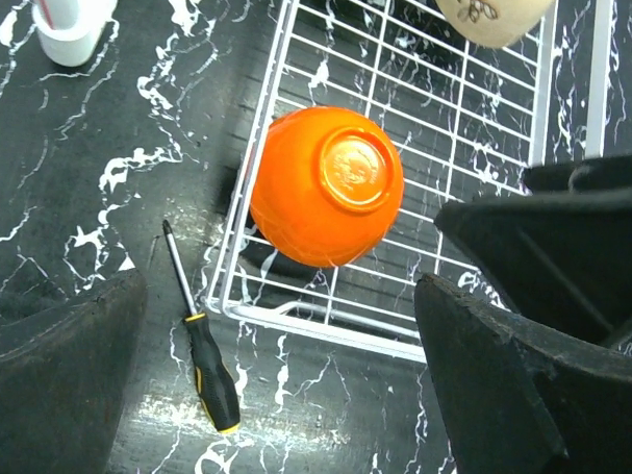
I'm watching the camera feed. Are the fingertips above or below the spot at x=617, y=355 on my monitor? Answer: above
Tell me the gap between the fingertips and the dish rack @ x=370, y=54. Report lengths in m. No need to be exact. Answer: 0.33
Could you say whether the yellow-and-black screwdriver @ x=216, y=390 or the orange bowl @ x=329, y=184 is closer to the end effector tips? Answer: orange bowl
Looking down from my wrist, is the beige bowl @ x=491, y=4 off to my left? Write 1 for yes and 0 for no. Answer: 0
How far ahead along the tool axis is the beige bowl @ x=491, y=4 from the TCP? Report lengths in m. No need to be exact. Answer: 0.29
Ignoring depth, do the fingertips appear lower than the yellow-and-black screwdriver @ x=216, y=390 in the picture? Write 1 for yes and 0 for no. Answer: 0
